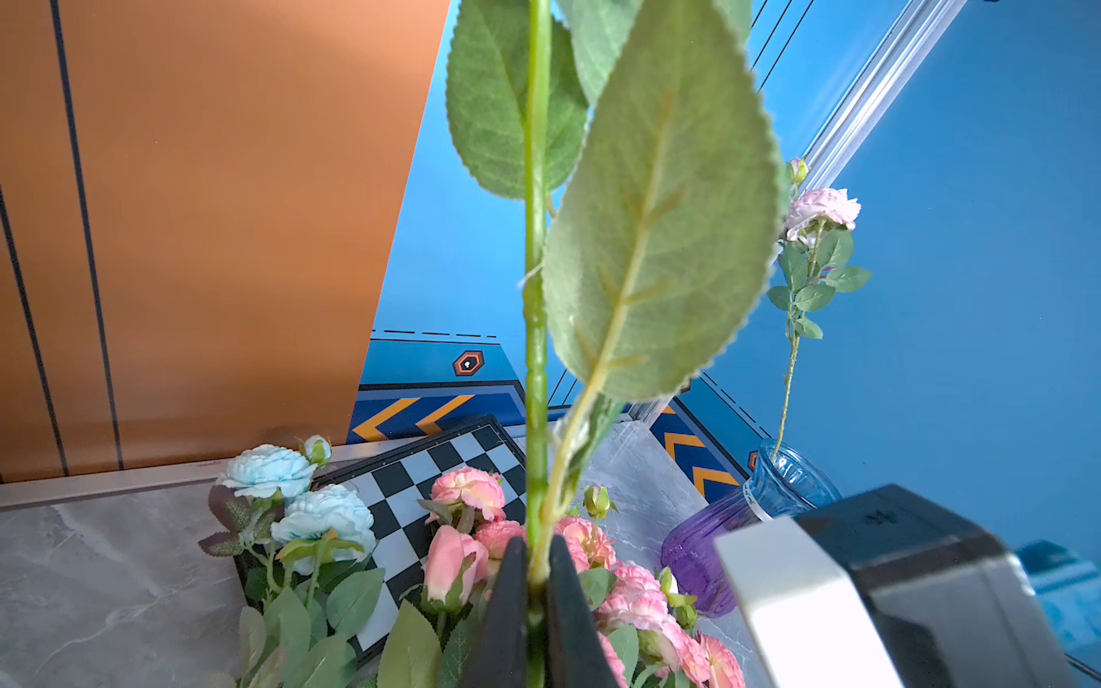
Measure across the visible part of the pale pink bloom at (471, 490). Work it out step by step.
Physical span ≈ 7.2 cm
Endpoints: (438, 478), (504, 503)
Apparent span = sqrt((504 - 438)^2 + (503 - 478)^2) = 71 px
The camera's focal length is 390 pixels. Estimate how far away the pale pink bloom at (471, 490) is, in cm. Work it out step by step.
Distance = focal length * physical span / apparent span = 390 * 7.2 / 71 = 39.5 cm
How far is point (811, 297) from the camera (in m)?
0.462
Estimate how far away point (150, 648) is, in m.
0.284
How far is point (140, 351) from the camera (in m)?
0.327
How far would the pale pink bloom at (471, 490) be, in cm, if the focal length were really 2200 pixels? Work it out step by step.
Distance = focal length * physical span / apparent span = 2200 * 7.2 / 71 = 223.1 cm
